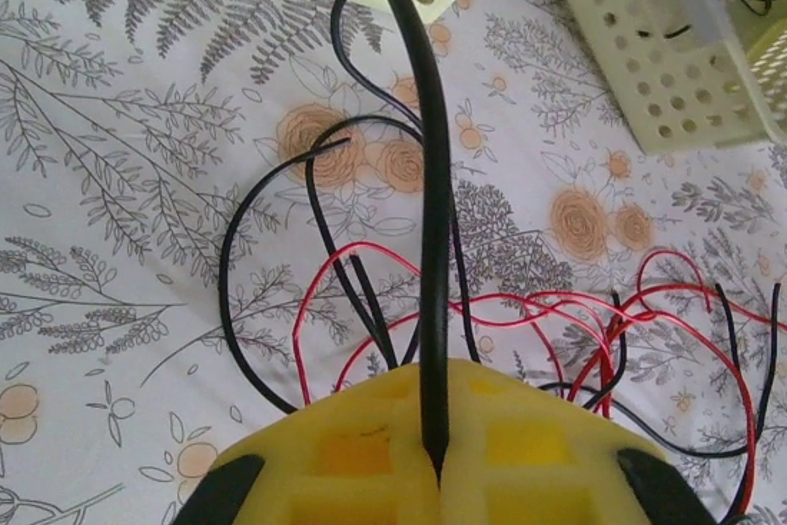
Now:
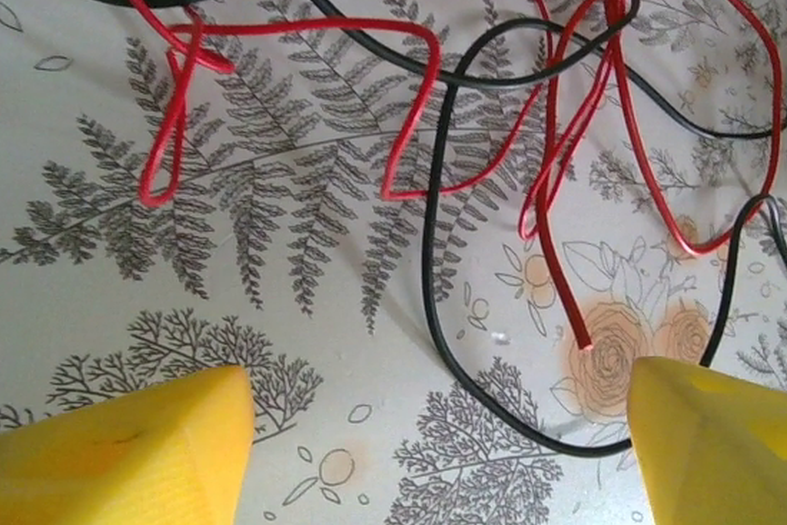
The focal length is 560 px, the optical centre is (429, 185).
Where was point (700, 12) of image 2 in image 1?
[679, 349]
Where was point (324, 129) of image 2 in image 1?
hidden
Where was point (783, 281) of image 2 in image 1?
out of view
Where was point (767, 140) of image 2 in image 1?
[742, 455]
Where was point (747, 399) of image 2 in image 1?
on the gripper
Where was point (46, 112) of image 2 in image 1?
hidden
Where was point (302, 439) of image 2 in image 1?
out of view
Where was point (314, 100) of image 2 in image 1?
hidden
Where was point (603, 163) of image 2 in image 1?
hidden
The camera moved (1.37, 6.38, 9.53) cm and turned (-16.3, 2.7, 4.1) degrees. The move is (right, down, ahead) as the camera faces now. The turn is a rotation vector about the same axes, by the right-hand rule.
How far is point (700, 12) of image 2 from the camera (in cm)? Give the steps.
Same point in image 1: (679, 349)
Lens distortion: small
With the camera's turn undone = (679, 349) rotated by (16.3, -2.7, -4.1) degrees = (645, 168)
Shift in y = 168 - 12 = 156 px
Pixels from centre = 168 - 185 = -17 px
Depth = (focal length * move down - pixels from centre * move ahead) / shift = (560 * 6.38 - (-17) * 9.53) / 156 = (3572.8 - (-162.01)) / 156 = 3734.81 / 156 = 23.9 cm
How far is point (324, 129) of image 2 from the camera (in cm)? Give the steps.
Same point in image 1: hidden, so can't triangulate
Estimated depth ≈ 14.7 cm
